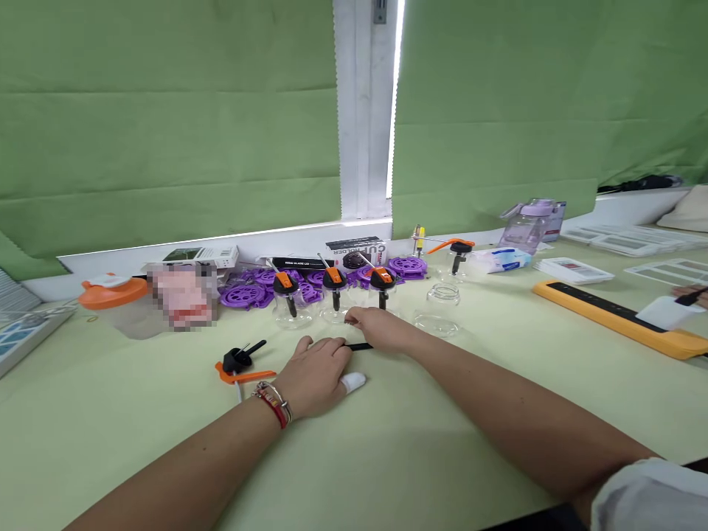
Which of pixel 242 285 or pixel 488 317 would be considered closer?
pixel 488 317

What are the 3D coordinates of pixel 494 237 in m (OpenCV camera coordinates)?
(0.470, -0.128, 0.855)

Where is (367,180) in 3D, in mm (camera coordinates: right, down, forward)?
(34, -305, 646)

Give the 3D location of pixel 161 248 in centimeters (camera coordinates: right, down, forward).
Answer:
(-46.1, -5.4, 51.9)

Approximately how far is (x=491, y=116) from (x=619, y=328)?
25.00 inches

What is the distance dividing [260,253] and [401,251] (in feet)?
1.32

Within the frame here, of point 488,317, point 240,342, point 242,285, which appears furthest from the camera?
point 242,285

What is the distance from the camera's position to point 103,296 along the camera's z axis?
339 millimetres

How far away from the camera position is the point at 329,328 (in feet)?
1.43

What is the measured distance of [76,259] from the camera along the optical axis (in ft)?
1.62

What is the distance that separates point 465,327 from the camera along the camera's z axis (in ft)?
1.44

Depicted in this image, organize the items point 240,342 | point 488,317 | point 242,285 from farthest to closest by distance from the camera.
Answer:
point 242,285 > point 488,317 > point 240,342

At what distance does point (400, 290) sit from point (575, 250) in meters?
0.59

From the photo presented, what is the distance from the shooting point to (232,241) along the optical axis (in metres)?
0.55

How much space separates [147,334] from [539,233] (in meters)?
0.99

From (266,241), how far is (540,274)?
68.1 centimetres

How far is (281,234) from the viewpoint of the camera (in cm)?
60.1

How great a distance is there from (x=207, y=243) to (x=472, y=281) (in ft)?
2.11

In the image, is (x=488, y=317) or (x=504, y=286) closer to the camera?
(x=488, y=317)

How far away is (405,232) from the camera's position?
0.69 metres

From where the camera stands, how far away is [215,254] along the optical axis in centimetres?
49.9

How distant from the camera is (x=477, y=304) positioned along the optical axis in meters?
0.50
